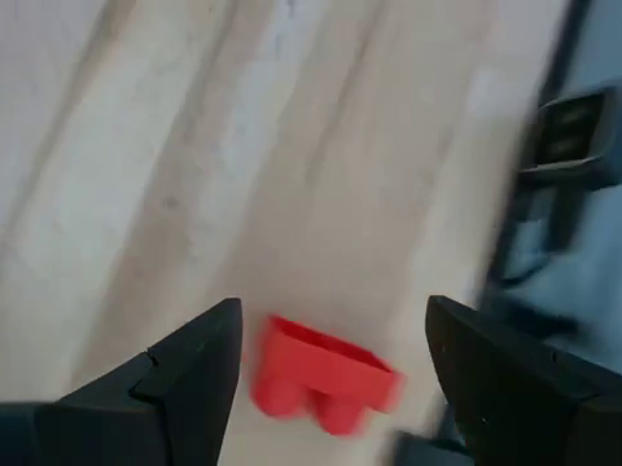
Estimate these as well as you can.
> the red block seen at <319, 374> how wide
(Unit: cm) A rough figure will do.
I'd say 4cm.
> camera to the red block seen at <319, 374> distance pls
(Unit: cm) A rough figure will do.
Looks like 17cm.
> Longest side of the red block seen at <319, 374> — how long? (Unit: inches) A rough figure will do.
It's 2in long.
